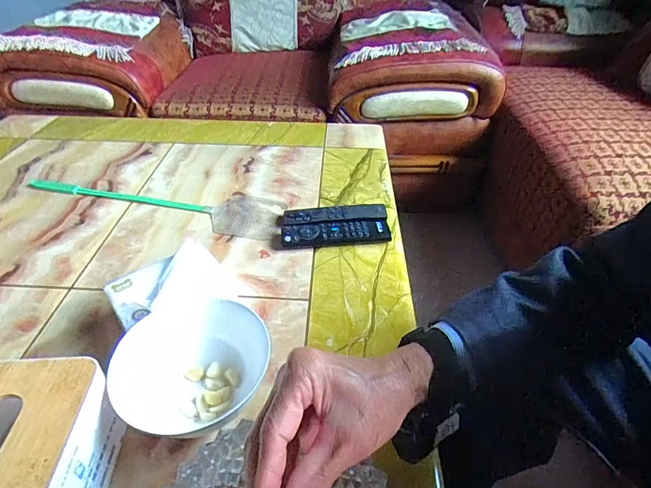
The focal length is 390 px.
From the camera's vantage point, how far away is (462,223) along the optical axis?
4.292ft

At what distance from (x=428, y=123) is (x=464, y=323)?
1.039m

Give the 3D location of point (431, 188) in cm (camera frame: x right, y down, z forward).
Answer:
(36.7, -19.0, 135.0)

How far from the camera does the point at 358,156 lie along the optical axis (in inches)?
31.46

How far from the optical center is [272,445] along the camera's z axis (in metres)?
0.230

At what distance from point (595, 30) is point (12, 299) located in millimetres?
2239

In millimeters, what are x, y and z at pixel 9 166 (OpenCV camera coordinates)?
(-614, -151, 751)

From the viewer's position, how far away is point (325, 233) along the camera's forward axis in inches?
22.73

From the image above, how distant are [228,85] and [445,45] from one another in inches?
26.92

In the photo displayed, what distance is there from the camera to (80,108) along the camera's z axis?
1177 mm

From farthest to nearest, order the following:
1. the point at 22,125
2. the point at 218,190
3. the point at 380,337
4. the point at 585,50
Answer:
the point at 585,50 → the point at 22,125 → the point at 218,190 → the point at 380,337

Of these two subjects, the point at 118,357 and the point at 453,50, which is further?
the point at 453,50

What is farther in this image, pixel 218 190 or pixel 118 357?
pixel 218 190

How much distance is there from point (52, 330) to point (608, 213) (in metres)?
0.989

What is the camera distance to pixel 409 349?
0.984ft

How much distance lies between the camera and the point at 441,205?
135.0 centimetres

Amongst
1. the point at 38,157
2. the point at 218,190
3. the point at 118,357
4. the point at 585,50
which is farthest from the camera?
the point at 585,50

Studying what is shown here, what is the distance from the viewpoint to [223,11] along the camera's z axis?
1.489 m

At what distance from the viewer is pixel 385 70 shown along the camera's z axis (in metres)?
1.140

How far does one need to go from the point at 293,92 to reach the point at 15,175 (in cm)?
80.4

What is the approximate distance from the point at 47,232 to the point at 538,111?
1257 mm

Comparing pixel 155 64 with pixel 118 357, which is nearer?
pixel 118 357

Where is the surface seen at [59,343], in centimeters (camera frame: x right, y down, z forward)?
(-30.6, 11.5, 44.7)
